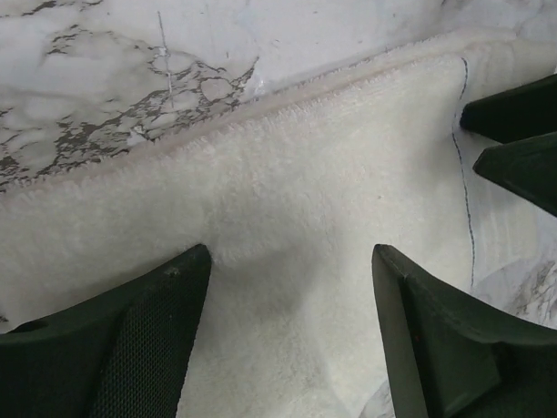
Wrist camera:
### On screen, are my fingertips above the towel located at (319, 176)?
No

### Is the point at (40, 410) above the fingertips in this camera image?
No

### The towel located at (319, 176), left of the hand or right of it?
Right

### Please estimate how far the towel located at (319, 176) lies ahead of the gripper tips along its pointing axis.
Roughly 4.0 centimeters

